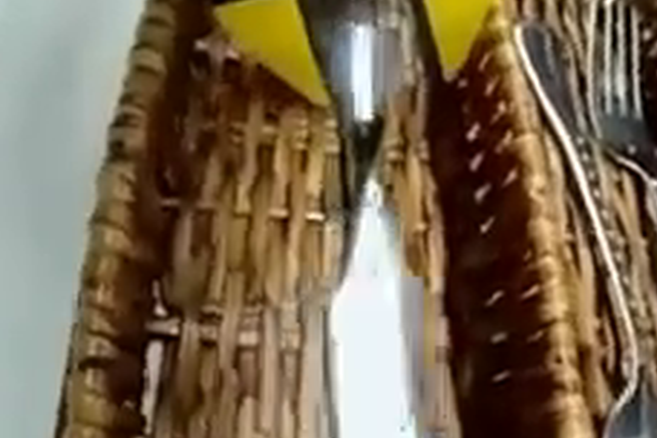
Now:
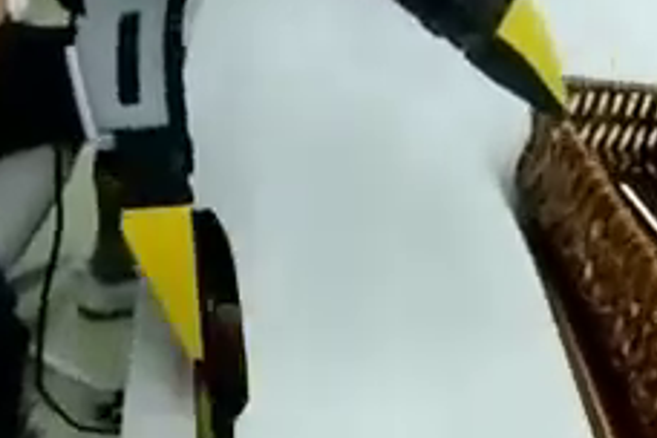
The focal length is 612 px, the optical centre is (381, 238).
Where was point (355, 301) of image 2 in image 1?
out of view
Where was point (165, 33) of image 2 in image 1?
moved
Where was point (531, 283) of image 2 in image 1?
hidden
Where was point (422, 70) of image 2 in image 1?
out of view
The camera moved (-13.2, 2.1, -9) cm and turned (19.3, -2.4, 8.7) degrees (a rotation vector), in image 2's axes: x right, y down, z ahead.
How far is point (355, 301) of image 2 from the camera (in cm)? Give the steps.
Match in image 1: out of view, so can't triangulate
Estimated depth: about 24.3 cm
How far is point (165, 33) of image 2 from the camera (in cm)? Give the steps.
Match in image 1: it moved, so can't triangulate
Estimated depth: about 15.7 cm
